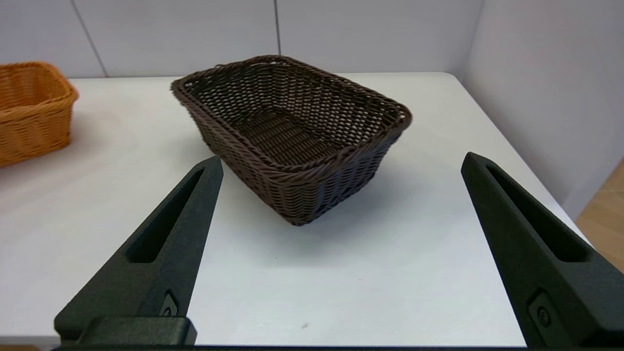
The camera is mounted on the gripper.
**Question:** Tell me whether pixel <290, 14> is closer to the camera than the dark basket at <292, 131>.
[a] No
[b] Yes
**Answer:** [a] No

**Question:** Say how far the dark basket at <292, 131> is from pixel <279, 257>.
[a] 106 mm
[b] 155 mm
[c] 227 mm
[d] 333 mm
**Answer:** [c] 227 mm

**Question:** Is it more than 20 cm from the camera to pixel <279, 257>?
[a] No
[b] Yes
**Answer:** [b] Yes

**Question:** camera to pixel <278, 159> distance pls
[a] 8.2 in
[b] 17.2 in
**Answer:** [b] 17.2 in

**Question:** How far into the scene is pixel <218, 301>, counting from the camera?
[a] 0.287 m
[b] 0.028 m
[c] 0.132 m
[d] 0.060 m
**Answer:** [a] 0.287 m

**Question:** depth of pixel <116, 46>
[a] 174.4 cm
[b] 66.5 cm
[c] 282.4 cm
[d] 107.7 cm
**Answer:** [b] 66.5 cm

